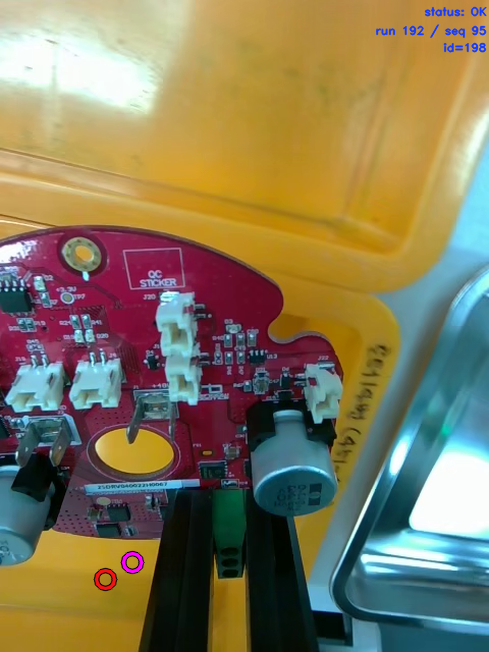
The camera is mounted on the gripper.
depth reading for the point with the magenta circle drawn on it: 0.28 metres
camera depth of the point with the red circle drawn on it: 0.28 metres
